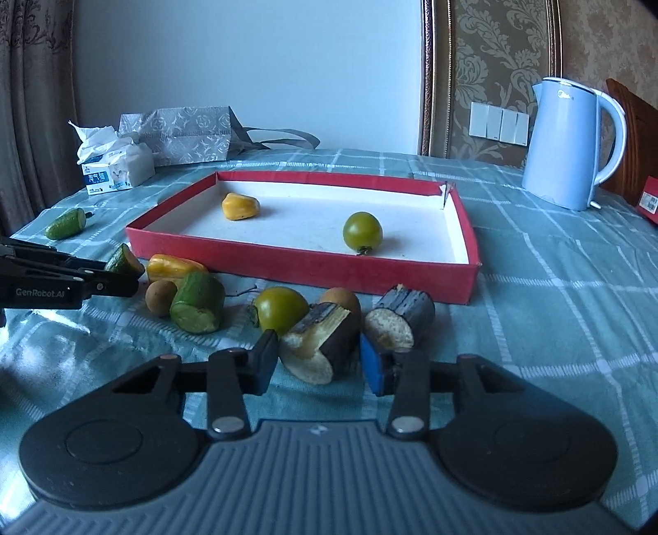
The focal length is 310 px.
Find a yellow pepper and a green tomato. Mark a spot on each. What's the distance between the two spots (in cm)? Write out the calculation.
Yellow pepper: at (163, 266), depth ≈ 21.6 cm
Green tomato: at (362, 231), depth ≈ 25.8 cm
Gap in the image plane ≈ 16.0 cm
Depth gap = 25.8 - 21.6 = 4.2 cm
Total distance = √(gap in the image plane² + depth gap²) = √(16.0² + 4.2²) = 16.5 cm
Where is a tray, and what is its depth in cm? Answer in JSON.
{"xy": [428, 251], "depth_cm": 27.4}
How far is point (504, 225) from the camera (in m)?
0.33
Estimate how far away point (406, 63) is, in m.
0.63
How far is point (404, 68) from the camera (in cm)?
64.0
